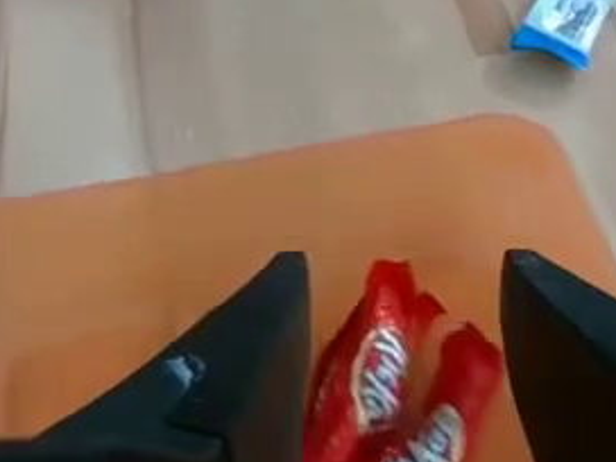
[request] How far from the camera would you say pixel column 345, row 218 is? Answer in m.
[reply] 0.237
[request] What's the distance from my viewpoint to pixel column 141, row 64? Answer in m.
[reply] 0.311
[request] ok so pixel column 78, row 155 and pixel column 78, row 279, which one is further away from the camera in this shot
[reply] pixel column 78, row 155
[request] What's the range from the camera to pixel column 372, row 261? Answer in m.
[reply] 0.255
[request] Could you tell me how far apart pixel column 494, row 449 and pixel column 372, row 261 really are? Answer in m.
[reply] 0.072
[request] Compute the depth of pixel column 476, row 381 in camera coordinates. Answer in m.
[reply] 0.216
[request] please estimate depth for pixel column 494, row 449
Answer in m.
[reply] 0.227
